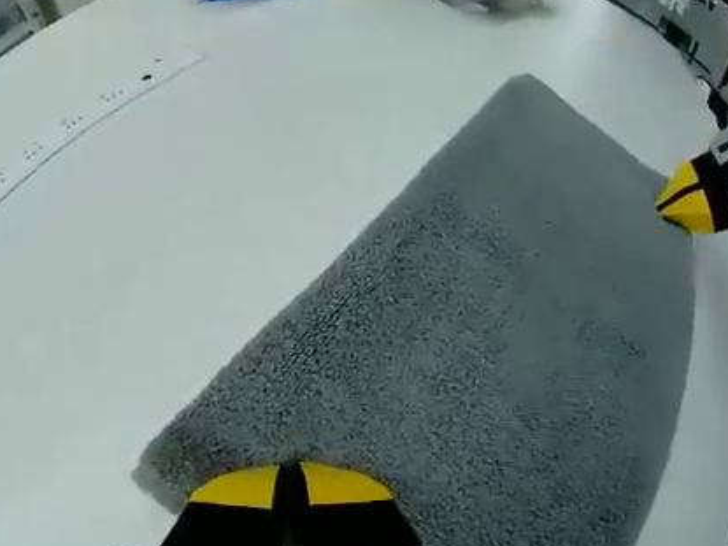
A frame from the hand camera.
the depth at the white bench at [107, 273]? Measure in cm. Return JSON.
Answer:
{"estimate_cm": 15.1}
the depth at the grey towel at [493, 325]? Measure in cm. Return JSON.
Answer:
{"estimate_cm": 14.0}
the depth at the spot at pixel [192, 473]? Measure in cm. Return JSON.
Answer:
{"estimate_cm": 10.0}
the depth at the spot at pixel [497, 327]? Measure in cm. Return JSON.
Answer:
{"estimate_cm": 14.0}
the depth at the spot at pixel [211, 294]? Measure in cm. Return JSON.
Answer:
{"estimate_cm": 15.1}
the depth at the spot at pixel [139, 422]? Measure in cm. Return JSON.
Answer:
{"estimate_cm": 11.9}
